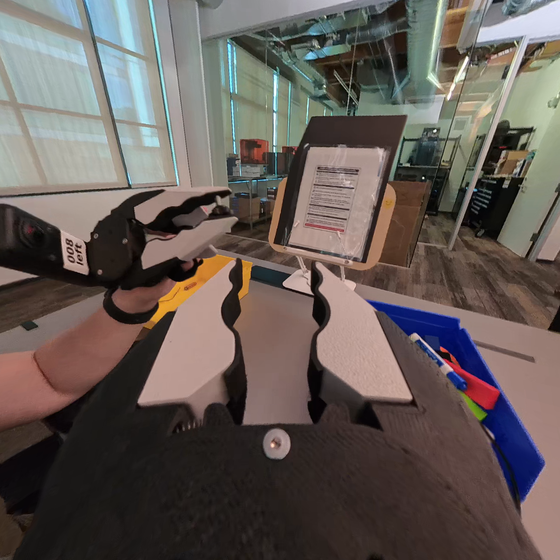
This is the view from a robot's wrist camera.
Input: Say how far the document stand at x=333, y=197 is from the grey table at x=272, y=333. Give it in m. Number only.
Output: 0.41
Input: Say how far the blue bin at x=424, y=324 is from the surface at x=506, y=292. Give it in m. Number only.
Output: 2.71
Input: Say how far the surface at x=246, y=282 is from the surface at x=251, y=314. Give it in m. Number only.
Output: 0.11
